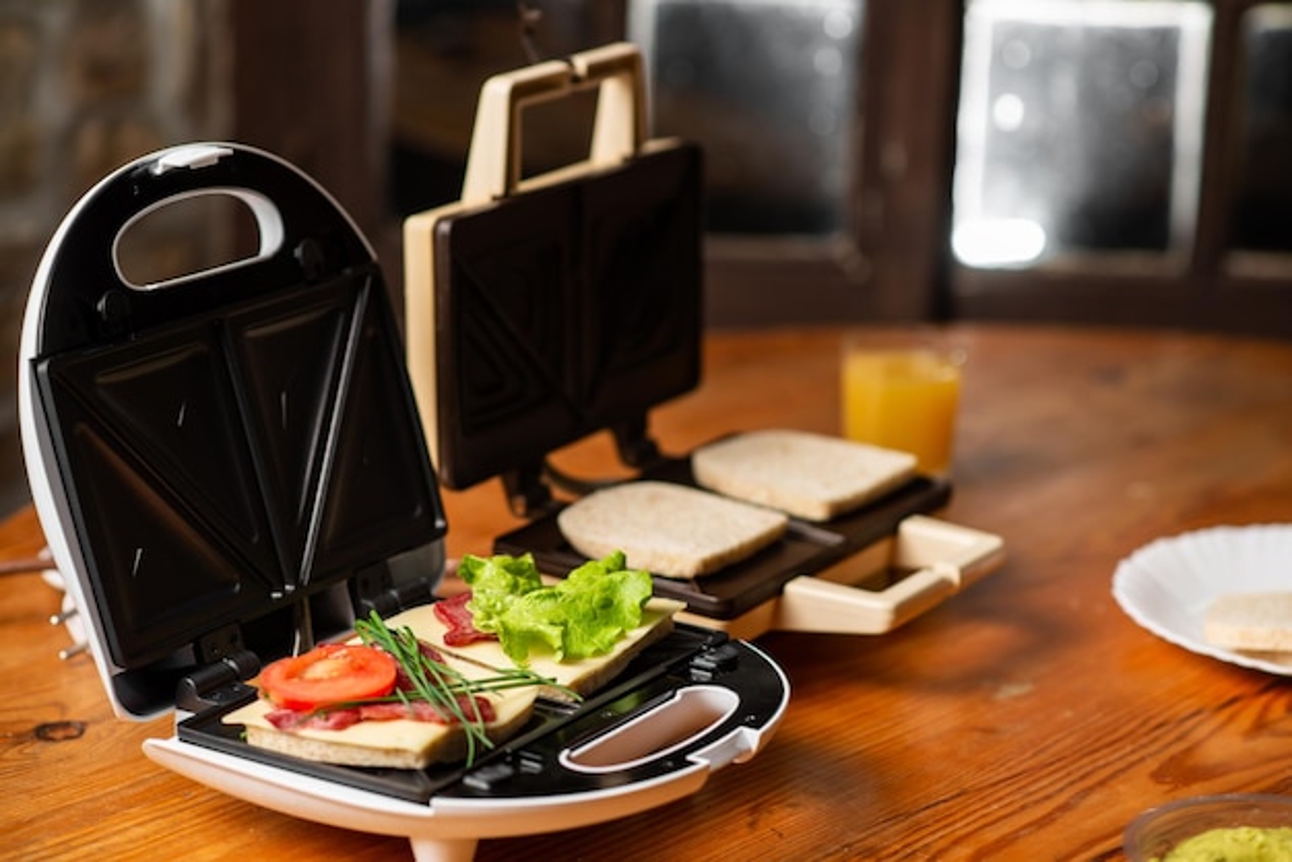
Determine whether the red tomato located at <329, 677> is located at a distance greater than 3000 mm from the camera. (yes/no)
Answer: no
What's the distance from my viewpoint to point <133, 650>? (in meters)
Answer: 1.289
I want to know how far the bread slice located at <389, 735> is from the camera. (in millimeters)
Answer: 1206
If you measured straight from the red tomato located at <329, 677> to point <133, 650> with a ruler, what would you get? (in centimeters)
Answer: 10.9
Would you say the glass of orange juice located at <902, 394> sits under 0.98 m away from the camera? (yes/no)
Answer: no
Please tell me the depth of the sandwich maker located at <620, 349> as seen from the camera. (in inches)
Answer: 64.8
